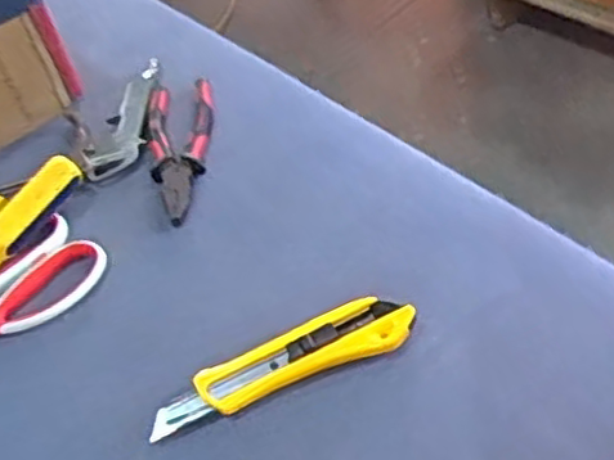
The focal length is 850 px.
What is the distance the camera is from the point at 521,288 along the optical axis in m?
0.552

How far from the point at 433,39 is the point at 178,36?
1360 mm

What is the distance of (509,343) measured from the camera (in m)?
0.529

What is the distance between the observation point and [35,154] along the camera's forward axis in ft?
2.341

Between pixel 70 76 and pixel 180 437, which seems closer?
pixel 180 437

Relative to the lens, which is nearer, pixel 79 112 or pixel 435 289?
pixel 435 289

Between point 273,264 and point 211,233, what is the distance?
0.055 metres

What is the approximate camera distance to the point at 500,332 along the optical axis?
1.758 ft

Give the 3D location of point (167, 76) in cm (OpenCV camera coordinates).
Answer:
(-11.9, -13.2, 73.1)

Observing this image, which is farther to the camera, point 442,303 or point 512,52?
point 512,52

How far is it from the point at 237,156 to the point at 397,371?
0.227 meters

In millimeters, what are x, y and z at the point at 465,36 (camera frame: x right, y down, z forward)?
(386, -473, 2049)

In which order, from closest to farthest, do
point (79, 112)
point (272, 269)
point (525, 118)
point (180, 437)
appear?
point (180, 437), point (272, 269), point (79, 112), point (525, 118)

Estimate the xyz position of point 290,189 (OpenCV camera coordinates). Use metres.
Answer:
(-0.012, -0.030, 0.635)

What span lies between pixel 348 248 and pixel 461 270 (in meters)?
0.081

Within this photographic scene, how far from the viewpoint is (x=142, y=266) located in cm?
60.7

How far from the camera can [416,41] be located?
80.14 inches

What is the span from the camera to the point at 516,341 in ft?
1.737

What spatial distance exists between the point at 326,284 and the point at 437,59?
1.540m

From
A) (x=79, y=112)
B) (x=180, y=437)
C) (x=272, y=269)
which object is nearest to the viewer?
(x=180, y=437)

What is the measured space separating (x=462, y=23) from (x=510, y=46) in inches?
11.42

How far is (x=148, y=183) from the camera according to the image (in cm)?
65.8

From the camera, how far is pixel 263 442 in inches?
19.78
